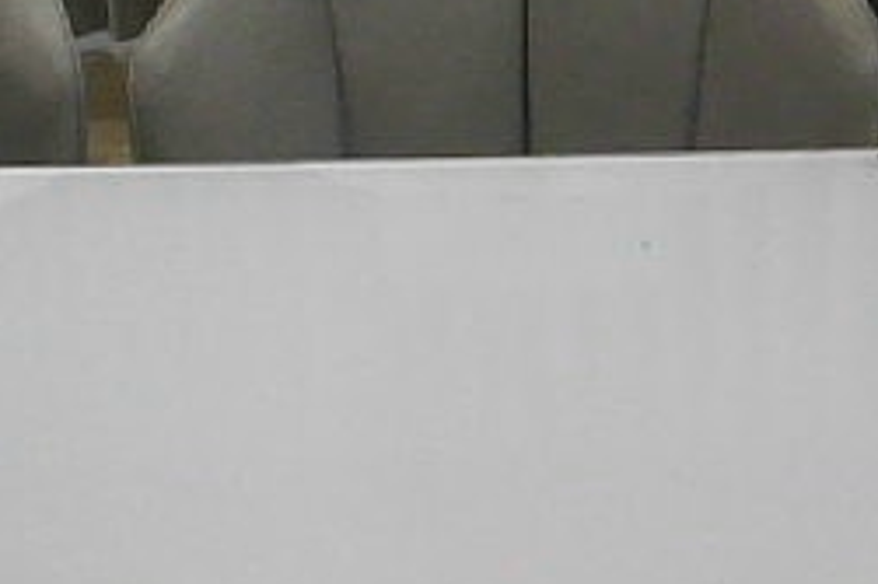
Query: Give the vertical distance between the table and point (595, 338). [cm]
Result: It's 0.0 centimetres up.
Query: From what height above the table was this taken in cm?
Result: It's 26.8 centimetres up.
